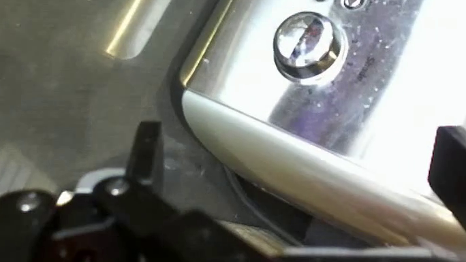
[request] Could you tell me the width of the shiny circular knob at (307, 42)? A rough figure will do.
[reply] 0.04 m
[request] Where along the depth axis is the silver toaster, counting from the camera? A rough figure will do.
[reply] 0.26 m
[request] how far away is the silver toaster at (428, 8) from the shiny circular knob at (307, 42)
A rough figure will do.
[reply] 0.06 m
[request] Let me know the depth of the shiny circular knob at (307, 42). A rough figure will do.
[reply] 0.28 m
